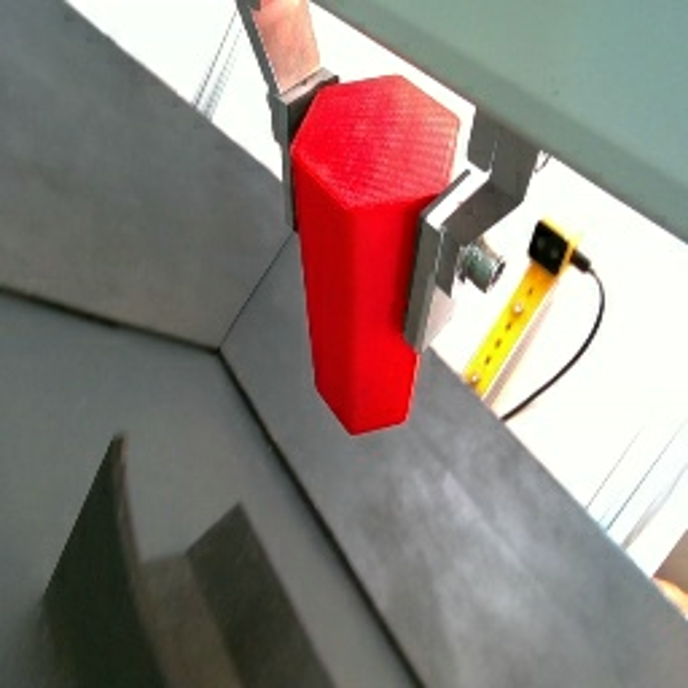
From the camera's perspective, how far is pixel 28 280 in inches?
13.03

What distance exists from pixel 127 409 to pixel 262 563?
0.499 ft

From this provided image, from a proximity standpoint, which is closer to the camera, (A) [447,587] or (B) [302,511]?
(A) [447,587]

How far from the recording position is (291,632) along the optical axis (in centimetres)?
23.3

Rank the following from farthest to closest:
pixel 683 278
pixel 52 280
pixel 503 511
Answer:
pixel 683 278, pixel 503 511, pixel 52 280

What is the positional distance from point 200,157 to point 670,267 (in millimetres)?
531

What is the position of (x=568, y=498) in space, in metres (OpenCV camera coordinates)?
(0.220, 0.108, 0.395)

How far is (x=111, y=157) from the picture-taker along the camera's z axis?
15.49 inches

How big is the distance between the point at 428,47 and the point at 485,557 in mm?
356

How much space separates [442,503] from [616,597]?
151 mm

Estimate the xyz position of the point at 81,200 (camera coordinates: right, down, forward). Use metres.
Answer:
(-0.224, -0.097, 0.369)

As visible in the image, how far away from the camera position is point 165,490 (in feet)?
0.967

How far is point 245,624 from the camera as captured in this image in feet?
0.778

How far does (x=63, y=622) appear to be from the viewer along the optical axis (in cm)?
18.7

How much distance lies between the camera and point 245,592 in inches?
9.66

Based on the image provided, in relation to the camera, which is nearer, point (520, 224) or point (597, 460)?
point (597, 460)

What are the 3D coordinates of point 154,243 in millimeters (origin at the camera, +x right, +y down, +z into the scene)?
(-184, -79, 425)

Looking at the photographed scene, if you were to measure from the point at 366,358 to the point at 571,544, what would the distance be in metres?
0.329

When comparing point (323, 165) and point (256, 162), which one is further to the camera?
point (256, 162)

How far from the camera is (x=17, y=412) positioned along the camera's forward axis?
0.846 ft

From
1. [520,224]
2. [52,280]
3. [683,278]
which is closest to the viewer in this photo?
[52,280]

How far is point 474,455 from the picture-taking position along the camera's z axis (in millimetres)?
417

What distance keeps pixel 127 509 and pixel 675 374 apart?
1.711 feet
